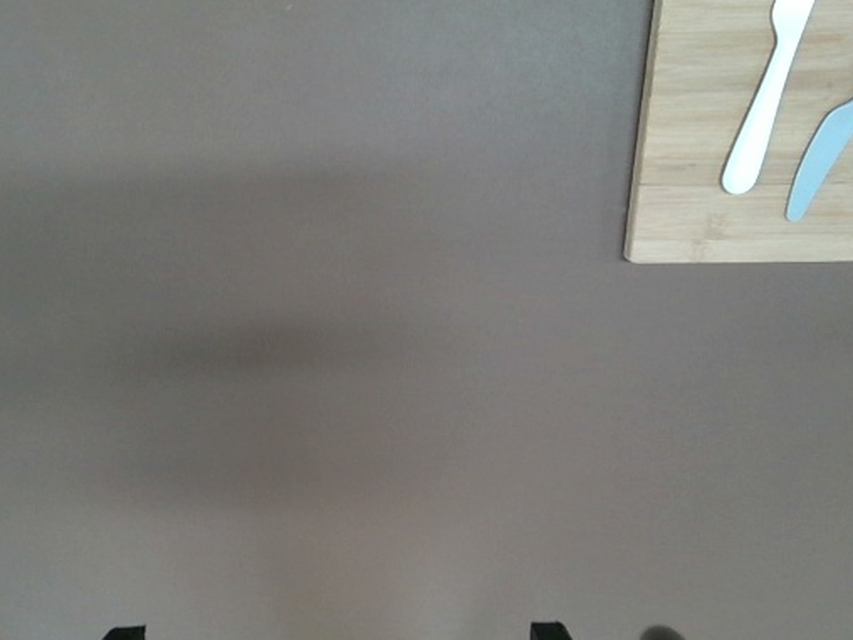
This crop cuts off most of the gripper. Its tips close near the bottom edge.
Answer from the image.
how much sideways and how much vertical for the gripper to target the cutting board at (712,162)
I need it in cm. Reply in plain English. 24.1 cm right and 18.8 cm up should do it.
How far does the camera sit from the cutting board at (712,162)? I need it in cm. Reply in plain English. Around 44.2 cm.
